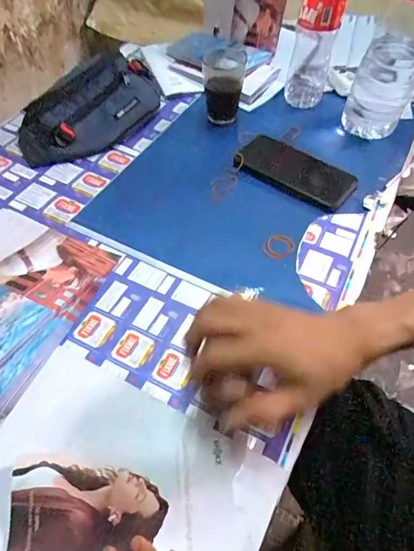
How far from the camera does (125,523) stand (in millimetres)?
291

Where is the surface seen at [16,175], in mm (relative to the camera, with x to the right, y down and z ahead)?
(-272, -142, 546)

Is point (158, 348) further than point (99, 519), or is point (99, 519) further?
point (158, 348)

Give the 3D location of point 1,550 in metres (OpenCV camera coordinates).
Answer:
(-0.156, 0.209, 0.281)

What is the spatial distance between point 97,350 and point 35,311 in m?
0.072

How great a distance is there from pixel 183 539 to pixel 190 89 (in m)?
0.666

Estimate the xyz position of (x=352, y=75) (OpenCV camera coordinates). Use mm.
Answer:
(251, -343, 669)

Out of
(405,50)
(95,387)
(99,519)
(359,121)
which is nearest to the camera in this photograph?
(99,519)

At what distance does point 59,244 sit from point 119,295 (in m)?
0.107

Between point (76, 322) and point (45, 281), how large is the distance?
59 millimetres

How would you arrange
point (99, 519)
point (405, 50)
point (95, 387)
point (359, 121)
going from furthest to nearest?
point (359, 121), point (405, 50), point (95, 387), point (99, 519)

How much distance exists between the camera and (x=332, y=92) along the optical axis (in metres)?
0.674

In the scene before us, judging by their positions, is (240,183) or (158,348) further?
(240,183)

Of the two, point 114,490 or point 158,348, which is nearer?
point 114,490

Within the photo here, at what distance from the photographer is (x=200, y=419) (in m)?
0.342

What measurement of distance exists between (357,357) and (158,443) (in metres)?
0.182

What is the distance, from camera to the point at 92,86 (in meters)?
0.584

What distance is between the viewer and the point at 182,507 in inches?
11.70

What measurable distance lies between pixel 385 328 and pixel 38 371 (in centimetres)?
31.6

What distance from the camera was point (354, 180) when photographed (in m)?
0.542

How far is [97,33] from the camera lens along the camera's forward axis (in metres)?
0.811

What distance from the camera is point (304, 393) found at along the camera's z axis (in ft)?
0.921

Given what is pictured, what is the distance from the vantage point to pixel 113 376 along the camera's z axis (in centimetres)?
36.7
